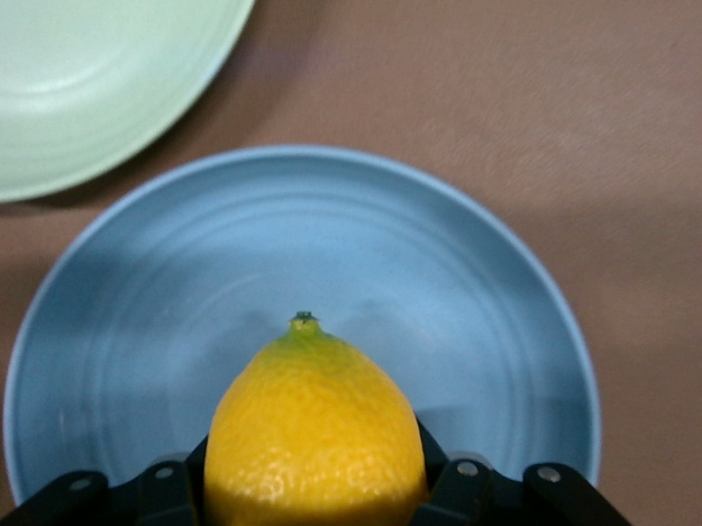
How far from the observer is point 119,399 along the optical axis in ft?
0.502

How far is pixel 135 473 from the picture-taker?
157 millimetres

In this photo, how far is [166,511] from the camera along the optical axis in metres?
0.089

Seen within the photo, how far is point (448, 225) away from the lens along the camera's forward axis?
5.54 inches

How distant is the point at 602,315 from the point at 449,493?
10.0 cm

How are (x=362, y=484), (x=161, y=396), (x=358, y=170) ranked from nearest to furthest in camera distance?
(x=362, y=484)
(x=358, y=170)
(x=161, y=396)

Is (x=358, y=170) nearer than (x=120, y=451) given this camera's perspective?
Yes

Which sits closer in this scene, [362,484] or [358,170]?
[362,484]

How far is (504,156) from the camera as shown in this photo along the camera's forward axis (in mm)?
154

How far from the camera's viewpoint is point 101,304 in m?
0.144

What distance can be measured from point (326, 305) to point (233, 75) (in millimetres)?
87

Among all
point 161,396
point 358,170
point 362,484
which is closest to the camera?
point 362,484

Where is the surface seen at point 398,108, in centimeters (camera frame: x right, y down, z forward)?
(1.7, -5.4, 15.3)

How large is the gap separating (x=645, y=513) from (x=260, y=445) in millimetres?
163

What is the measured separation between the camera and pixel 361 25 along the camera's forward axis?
15.0 cm

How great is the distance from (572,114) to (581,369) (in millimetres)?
88

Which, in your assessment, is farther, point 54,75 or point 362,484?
point 54,75

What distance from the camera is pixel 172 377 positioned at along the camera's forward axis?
0.155 metres

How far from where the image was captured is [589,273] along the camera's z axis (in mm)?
158

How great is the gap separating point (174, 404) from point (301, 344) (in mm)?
69

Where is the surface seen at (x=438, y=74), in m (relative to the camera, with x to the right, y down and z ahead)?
(0.031, -0.066, 0.151)

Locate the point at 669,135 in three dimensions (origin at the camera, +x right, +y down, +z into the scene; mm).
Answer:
(113, -45, 151)

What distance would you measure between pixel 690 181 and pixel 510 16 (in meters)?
0.087
